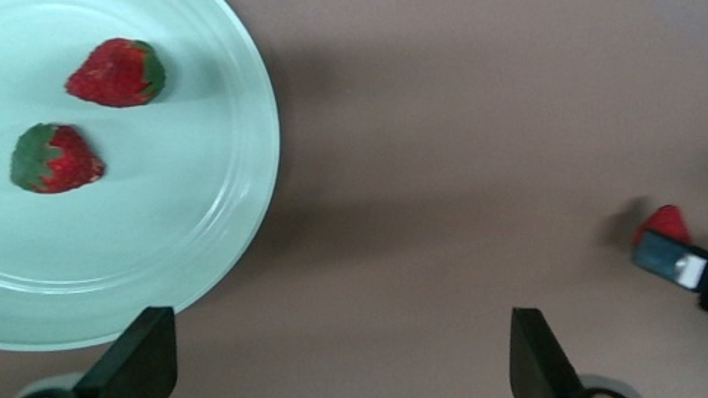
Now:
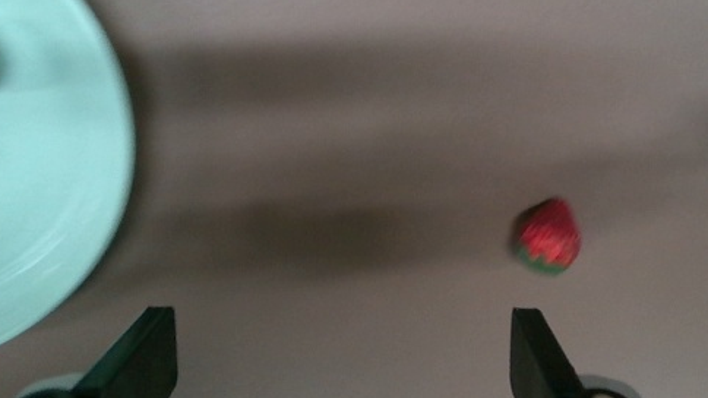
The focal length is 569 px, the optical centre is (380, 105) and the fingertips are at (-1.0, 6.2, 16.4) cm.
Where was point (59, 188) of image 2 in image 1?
[211, 184]
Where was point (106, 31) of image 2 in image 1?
[251, 45]
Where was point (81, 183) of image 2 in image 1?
[231, 180]
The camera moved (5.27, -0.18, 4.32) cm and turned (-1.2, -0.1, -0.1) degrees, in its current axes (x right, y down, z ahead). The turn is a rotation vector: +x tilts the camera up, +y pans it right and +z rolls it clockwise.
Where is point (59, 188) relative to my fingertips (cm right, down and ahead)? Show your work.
Match in image 1: (211, 184)
Lens distortion: small
Corrected for the turn = (211, 184) rotated by (1.2, 0.1, 0.1) degrees = (212, 172)
Shift in x = 212 - 59 = 153 px
Pixels from centre = 212 - 380 = -168 px
Depth = (focal length · move right - pixels from centre · move ahead) / shift = (569 · 5.27 - (-168) · 4.32) / 153 = (2998.63 - (-725.76)) / 153 = 3724.39 / 153 = 24.3 cm
Right of the camera = (x - centre x) · depth / focal length = (59 - 380) · 24.3 / 569 = -13.7 cm
Down from the camera = (y - centre y) · depth / focal length = (188 - 105) · 24.3 / 569 = 3.5 cm
Offset = (right, down, depth) - fingertips = (-13.7, 3.5, 24.3) - (-1.0, 6.2, 16.4) = (-12.7, -2.7, 7.9) cm
Would the fingertips close on that exact spot? no
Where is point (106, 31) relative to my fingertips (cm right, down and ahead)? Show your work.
Match in image 1: (251, 45)
Lens distortion: small
Corrected for the turn = (251, 45) rotated by (1.2, 0.1, 0.1) degrees = (252, 33)
Shift in x = 252 - 106 = 146 px
Pixels from centre = 252 - 380 = -128 px
Depth = (focal length · move right - pixels from centre · move ahead) / shift = (569 · 5.27 - (-128) · 4.32) / 146 = (2998.63 - (-552.96)) / 146 = 3551.59 / 146 = 24.3 cm
Right of the camera = (x - centre x) · depth / focal length = (106 - 380) · 24.3 / 569 = -11.7 cm
Down from the camera = (y - centre y) · depth / focal length = (31 - 105) · 24.3 / 569 = -3.2 cm
Offset = (right, down, depth) - fingertips = (-11.7, -3.2, 24.3) - (-1.0, 6.2, 16.4) = (-10.7, -9.4, 7.9) cm
Would the fingertips close on that exact spot? no
